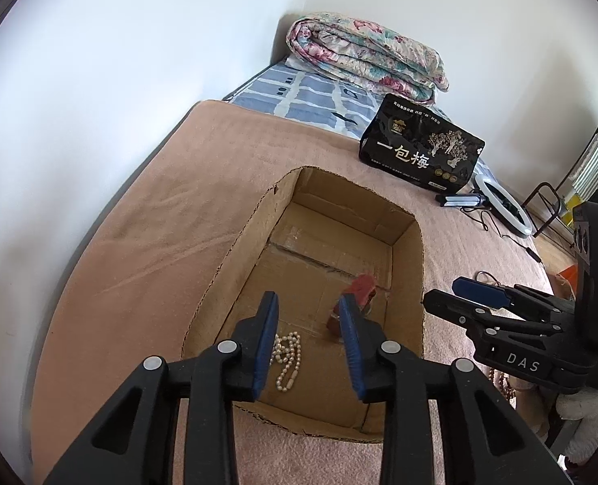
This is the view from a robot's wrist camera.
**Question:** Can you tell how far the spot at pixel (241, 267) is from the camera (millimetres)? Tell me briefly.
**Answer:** Somewhere near 223 mm.

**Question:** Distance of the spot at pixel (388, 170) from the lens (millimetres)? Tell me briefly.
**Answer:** Roughly 462 mm from the viewpoint.

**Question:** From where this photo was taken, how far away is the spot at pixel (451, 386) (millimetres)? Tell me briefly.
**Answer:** Roughly 58 mm from the viewpoint.

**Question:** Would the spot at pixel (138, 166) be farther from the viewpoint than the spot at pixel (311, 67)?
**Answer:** no

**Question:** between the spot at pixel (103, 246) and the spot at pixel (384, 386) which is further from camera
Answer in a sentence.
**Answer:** The spot at pixel (103, 246) is more distant.

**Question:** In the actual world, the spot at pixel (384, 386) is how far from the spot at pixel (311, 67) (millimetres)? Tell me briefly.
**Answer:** roughly 1116 mm

